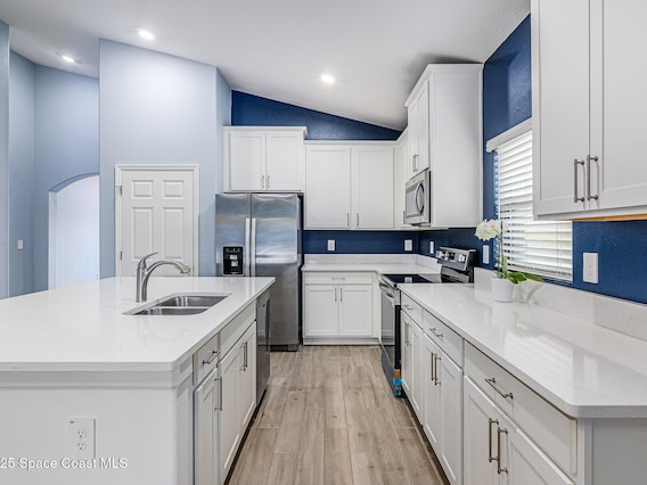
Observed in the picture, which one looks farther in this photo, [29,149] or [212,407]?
[29,149]

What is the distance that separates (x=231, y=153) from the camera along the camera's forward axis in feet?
15.9

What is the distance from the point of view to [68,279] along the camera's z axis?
672 cm

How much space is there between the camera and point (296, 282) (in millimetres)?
4571

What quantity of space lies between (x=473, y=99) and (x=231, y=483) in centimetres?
291

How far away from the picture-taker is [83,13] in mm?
3970

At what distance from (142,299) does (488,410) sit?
183 centimetres

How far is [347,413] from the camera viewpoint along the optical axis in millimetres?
2945

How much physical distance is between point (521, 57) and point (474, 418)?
6.69 feet

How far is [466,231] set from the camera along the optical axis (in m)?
3.37

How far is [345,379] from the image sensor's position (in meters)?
3.65

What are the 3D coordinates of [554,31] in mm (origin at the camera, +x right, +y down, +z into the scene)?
(865, -791, 1511)

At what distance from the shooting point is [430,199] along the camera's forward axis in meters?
3.06

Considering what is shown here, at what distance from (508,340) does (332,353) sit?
10.4 ft

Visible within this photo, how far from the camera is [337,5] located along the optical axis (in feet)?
9.07

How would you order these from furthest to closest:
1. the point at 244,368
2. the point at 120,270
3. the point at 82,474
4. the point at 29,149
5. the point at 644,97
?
1. the point at 29,149
2. the point at 120,270
3. the point at 244,368
4. the point at 82,474
5. the point at 644,97

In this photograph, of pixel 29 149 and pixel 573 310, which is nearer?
pixel 573 310

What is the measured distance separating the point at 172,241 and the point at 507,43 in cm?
372

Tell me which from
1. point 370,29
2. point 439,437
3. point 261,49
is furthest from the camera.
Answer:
point 261,49

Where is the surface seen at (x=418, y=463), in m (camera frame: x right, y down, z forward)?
(0.53, 1.24, 2.29)

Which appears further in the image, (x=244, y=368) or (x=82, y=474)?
(x=244, y=368)

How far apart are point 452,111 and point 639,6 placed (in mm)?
1929

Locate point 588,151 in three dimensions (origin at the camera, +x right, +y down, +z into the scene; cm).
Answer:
(87, -30, 132)
